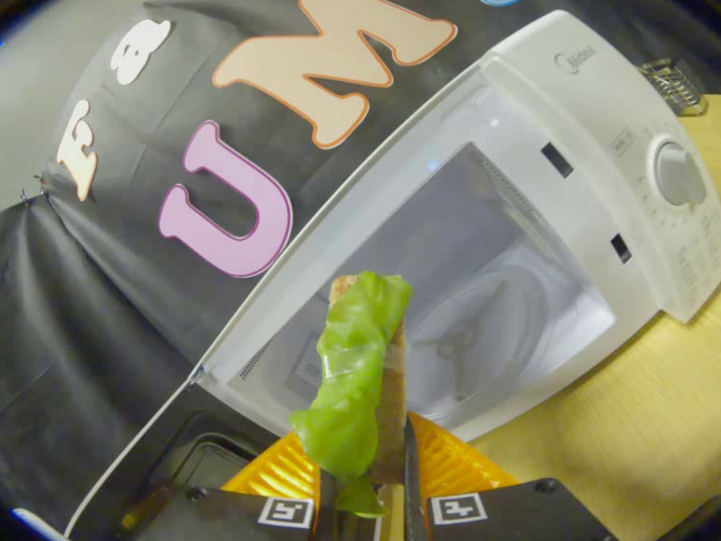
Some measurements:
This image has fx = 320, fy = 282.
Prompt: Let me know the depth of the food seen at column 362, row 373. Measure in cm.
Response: 10.4 cm

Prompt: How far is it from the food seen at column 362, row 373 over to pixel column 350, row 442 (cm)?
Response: 2.8 cm

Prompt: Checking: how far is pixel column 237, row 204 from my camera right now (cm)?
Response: 53.4 cm

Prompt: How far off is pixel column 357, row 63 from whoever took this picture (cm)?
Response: 40.4 cm

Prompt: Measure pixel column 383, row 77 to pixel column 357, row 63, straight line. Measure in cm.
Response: 5.3 cm

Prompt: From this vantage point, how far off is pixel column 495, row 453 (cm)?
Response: 21.5 cm

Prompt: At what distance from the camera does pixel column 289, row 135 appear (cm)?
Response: 46.8 cm

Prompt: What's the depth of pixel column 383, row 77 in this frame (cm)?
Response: 41.2 cm

